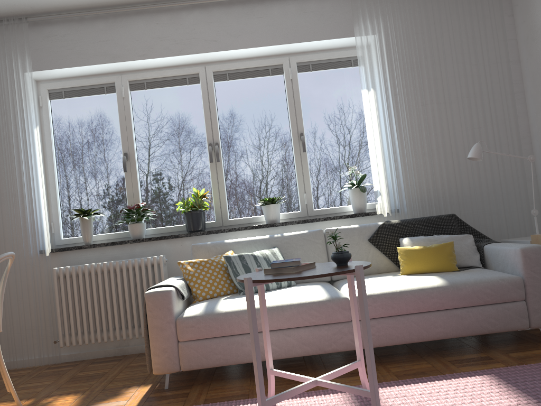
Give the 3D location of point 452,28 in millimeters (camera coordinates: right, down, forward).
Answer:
(1533, -1536, 3947)

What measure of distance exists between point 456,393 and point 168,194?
285 cm

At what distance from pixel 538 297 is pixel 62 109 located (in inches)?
158

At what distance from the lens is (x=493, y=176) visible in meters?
3.91

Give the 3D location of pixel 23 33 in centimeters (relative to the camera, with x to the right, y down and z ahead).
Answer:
(-206, -149, 391)

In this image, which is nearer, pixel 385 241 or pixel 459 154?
pixel 385 241

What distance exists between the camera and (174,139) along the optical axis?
4.22 metres

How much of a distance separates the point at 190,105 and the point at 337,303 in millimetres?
2368

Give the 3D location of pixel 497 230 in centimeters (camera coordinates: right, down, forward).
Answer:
(188, 16, 388)

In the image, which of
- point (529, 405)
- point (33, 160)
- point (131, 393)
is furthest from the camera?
point (33, 160)

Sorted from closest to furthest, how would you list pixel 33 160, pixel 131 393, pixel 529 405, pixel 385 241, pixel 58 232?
pixel 529 405 → pixel 131 393 → pixel 385 241 → pixel 33 160 → pixel 58 232

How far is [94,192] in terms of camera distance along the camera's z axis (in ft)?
13.7

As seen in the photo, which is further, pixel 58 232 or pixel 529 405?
pixel 58 232

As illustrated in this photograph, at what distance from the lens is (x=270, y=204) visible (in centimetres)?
398

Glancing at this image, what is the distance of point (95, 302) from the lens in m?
3.67

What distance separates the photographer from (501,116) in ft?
12.9

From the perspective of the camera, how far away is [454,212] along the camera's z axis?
3.91 m

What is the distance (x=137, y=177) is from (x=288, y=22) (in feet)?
6.17

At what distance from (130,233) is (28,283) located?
2.91ft

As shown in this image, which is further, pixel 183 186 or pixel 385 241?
pixel 183 186

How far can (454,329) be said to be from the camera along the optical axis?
2.78m

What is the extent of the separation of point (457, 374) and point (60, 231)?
3359 millimetres

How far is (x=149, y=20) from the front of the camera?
4005 mm
